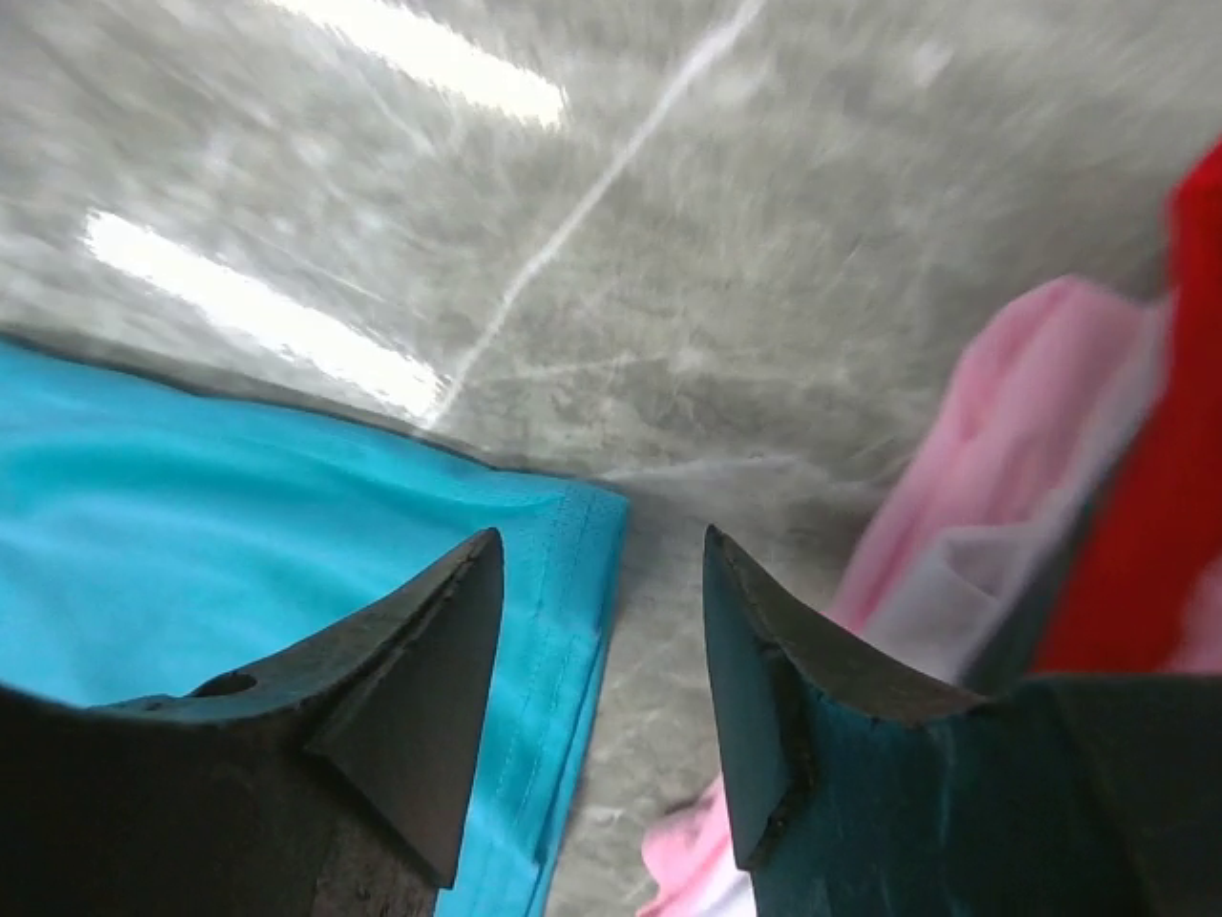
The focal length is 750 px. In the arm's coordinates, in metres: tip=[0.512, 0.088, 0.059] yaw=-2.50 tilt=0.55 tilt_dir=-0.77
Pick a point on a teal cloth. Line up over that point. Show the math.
Teal cloth: pixel (184, 533)
Where the gripper would land: (624, 470)
Gap right in the picture ≈ -0.122 m
Gap up in the picture ≈ -0.021 m
Picture right, in the arm's axes = (cos(yaw), sin(yaw)) = (cos(-2.50), sin(-2.50)) = (-0.801, -0.598)
Picture up, in the arm's axes = (-sin(yaw), cos(yaw)) = (0.598, -0.801)
Move = gap right · picture right + gap up · picture up = -0.122 · (-0.801, -0.598) + (-0.021) · (0.598, -0.801) = (0.085, 0.090) m
Target = tip + move = (0.512, 0.088) + (0.085, 0.090) = (0.597, 0.178) m
Length of the move = √(0.085² + 0.090²) = 0.124 m
Already lined up (within 0.02 m)? 0.124 ≥ 0.02, so no
